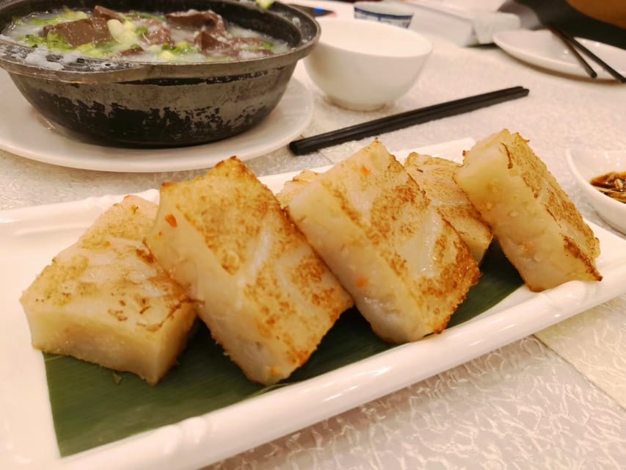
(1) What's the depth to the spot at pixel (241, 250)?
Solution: roughly 315 mm
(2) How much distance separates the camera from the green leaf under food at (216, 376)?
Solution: roughly 323 mm
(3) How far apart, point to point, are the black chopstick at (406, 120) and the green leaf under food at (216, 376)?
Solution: roughly 311 mm
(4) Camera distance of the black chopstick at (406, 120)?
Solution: roughly 564 mm
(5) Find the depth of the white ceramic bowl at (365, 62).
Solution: roughly 548 mm
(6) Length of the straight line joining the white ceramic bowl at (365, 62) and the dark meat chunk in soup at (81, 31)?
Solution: roughly 212 mm
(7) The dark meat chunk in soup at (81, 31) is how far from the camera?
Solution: roughly 506 mm
